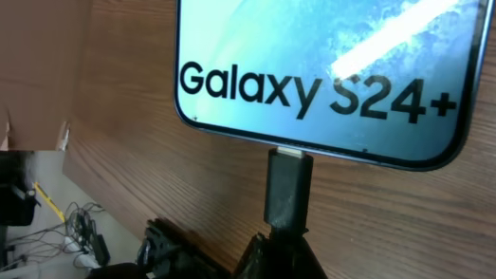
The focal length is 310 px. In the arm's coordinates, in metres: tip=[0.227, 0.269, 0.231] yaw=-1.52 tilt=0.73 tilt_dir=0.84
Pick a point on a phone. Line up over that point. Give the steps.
Phone: pixel (329, 55)
Going straight down, the gripper lands at: (421, 188)
Offset right in the image: about 0.025 m, ignoring height (the point only appears left of the landing spot because of the viewpoint)
Offset up in the image: about 0.051 m
Image right, in the arm's axes = (cos(yaw), sin(yaw)) = (cos(-1.52), sin(-1.52)) = (0.051, -0.999)
Image up, in the arm's axes = (-sin(yaw), cos(yaw)) = (0.999, 0.051)
Move = offset right * image right + offset up * image up = 0.025 * (0.051, -0.999) + 0.051 * (0.999, 0.051) = (0.052, -0.022) m
New position = tip + move = (0.227, 0.269) + (0.052, -0.022) = (0.279, 0.247) m
Length of the move = sqrt(0.052^2 + (-0.022)^2) = 0.056 m
Lined up before the move (within 0.02 m)? 0.056 >= 0.02, so no
